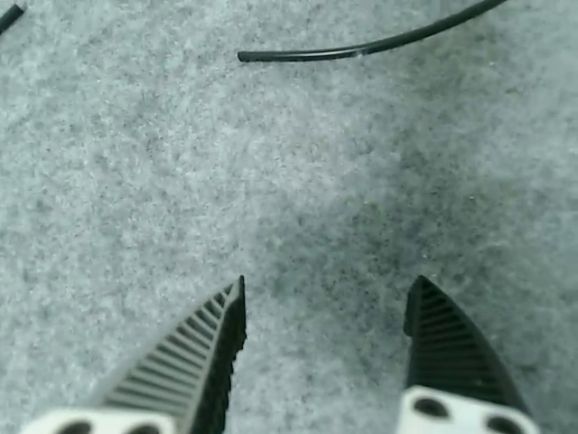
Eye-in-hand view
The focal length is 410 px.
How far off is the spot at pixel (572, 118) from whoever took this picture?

14.1 cm

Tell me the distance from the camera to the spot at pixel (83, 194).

16.5 cm

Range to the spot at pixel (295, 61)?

15.8 cm

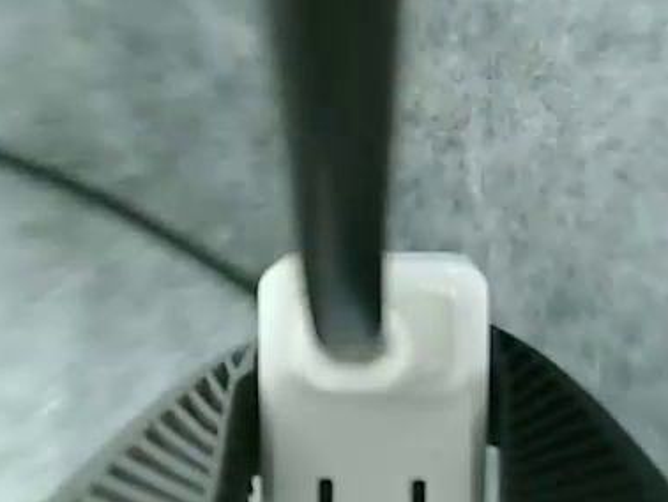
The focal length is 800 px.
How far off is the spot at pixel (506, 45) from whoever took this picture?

14.6 cm

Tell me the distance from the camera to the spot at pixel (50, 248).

18.5 cm

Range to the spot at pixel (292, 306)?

10.9 cm

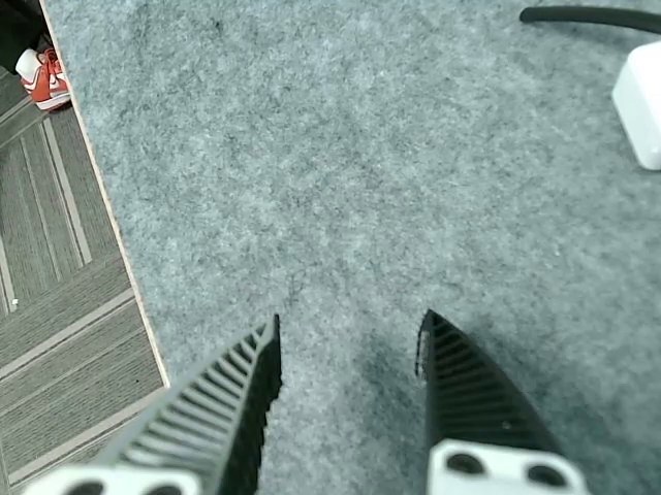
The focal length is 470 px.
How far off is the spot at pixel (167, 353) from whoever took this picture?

17.1 cm

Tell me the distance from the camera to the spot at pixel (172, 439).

8.3 cm

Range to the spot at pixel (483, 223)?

14.5 cm

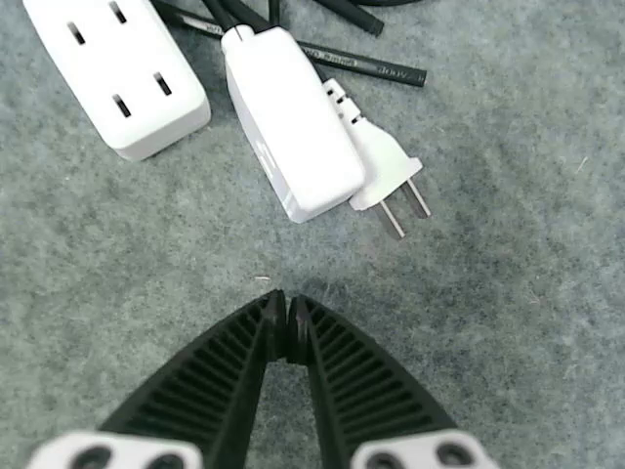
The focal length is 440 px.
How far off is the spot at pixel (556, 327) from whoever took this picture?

15.8 cm

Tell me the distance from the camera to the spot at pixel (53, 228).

12.9 cm

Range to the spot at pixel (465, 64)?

16.1 cm

